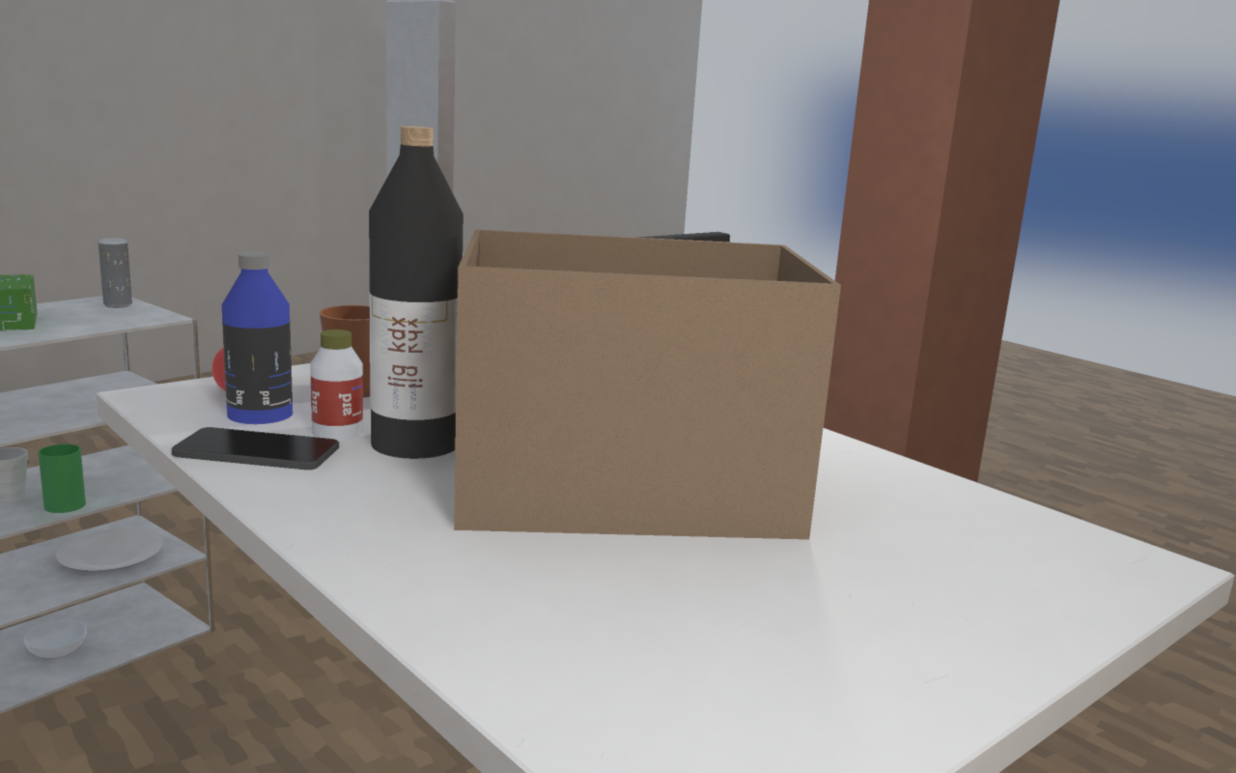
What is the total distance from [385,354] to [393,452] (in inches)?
3.87

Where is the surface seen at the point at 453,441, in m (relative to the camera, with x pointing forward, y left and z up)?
(1.028, 0.164, -0.054)

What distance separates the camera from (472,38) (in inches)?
184.26

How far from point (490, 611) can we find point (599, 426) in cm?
18.2

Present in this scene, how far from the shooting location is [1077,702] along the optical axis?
69.5 centimetres

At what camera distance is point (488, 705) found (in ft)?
2.042

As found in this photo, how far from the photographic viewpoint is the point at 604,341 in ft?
2.683

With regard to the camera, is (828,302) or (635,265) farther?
(635,265)

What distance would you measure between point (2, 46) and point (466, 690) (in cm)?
340.8

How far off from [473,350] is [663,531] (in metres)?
0.221

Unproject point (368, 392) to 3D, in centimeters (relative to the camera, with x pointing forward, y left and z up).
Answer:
(118.0, 28.5, -0.7)

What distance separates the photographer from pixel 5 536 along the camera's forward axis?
72.63 inches

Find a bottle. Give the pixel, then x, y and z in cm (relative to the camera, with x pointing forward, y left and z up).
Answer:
(414, 304), at (96.1, 18.9, 7.6)

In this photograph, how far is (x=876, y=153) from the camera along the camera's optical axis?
6.645 feet

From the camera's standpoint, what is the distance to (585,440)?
2.758 feet

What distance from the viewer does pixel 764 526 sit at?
87.4 cm

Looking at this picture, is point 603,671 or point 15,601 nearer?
point 603,671

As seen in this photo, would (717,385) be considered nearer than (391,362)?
Yes
